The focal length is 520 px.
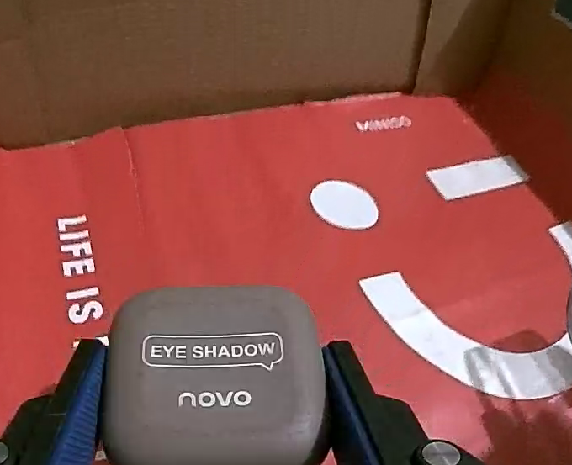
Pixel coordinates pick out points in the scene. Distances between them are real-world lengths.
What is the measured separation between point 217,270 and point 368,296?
0.059 m

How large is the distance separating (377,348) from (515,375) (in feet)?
0.190

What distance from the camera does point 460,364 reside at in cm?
18.3

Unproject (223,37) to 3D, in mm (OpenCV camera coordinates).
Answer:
(-28, -93, 235)

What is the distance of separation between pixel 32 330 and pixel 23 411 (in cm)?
9.3

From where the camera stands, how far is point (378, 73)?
286mm

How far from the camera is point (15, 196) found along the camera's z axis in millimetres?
209

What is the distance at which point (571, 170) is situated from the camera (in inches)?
10.35

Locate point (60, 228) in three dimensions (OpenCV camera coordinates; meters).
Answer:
(-0.094, -0.002, 0.203)

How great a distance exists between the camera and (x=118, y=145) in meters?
0.239

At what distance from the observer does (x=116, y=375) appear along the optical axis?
10.0 centimetres

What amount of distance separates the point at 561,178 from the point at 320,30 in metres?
0.157

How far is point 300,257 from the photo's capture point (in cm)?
20.8

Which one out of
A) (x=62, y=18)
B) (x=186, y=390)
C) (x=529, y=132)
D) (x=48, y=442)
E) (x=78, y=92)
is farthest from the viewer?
(x=529, y=132)

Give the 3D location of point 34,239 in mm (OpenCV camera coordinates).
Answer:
(-102, 3, 195)

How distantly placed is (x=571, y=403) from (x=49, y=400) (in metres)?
0.186

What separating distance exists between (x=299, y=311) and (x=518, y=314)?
0.433 ft

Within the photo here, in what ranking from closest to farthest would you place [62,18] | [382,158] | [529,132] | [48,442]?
[48,442] → [62,18] → [382,158] → [529,132]

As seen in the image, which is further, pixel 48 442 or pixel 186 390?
pixel 186 390

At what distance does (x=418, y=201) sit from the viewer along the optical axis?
24.6cm

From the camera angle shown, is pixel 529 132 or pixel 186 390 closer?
pixel 186 390

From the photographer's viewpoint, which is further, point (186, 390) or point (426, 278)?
point (426, 278)

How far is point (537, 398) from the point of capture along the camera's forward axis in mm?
177
